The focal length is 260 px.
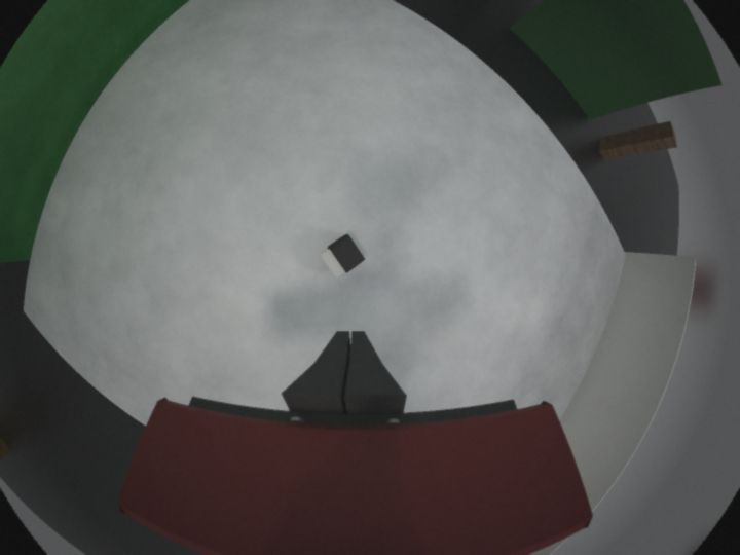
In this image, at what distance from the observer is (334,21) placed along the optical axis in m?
0.197

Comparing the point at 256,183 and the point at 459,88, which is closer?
the point at 256,183

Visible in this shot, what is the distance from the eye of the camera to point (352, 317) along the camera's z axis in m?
0.238

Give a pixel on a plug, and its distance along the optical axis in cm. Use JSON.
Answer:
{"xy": [342, 256], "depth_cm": 21.2}

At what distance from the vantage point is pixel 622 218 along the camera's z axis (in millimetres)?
1340

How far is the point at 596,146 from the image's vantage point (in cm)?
119.3

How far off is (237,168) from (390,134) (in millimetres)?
145

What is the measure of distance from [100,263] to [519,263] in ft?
1.531

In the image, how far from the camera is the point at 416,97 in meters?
0.232

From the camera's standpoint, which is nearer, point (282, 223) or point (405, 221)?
point (282, 223)

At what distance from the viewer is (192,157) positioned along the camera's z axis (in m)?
0.185

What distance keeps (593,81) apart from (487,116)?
1.719 metres

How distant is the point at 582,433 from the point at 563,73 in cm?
191.2

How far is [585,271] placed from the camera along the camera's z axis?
33.1 cm

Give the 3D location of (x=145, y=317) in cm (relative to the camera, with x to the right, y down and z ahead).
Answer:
(-21.4, 3.8, 18.6)

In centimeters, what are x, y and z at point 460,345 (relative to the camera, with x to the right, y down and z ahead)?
(10.0, 7.5, 27.4)

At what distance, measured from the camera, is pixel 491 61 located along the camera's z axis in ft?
3.015

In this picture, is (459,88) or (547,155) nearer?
(459,88)
